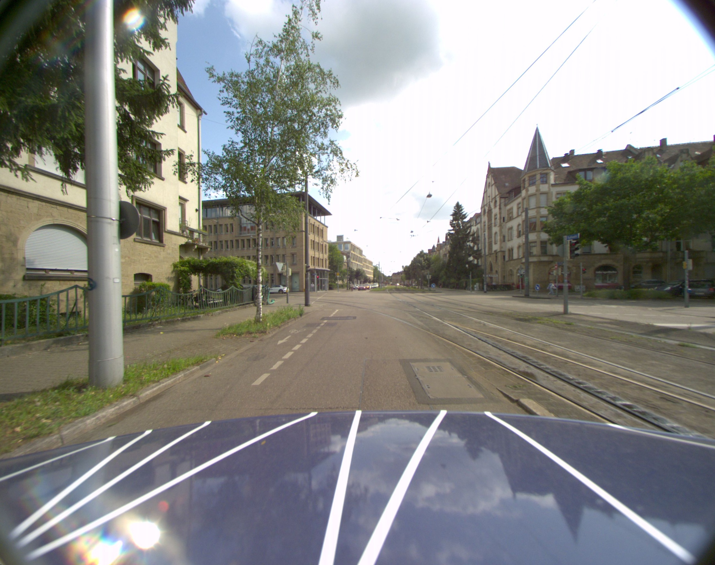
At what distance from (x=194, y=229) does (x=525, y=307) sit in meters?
25.4

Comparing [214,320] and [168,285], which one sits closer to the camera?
[214,320]

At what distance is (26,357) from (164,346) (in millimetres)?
2298

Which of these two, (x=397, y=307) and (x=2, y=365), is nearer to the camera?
(x=2, y=365)

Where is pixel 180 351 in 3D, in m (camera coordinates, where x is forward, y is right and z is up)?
(6.39, -4.53, -1.68)

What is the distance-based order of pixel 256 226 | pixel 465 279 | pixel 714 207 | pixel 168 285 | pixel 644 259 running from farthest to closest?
pixel 465 279, pixel 644 259, pixel 714 207, pixel 168 285, pixel 256 226

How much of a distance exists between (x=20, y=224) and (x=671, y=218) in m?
38.7

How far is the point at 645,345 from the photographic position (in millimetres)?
6949

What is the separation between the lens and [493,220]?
162ft

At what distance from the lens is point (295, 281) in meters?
47.7

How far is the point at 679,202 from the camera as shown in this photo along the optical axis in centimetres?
2040

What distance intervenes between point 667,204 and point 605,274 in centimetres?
1950

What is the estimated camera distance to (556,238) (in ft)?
82.6

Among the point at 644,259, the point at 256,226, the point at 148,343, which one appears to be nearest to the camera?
the point at 148,343

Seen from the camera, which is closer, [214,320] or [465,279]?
[214,320]

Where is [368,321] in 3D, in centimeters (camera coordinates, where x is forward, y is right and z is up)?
(1248, 50, -180)

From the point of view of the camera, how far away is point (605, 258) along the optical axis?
117 ft

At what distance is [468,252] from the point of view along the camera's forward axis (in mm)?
56992

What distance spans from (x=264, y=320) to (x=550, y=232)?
31917 mm

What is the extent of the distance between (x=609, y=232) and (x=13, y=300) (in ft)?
119

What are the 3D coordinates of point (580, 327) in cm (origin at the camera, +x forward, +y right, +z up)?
(973, 857, -165)

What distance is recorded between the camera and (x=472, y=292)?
42697 mm

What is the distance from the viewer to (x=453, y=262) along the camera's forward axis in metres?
57.9
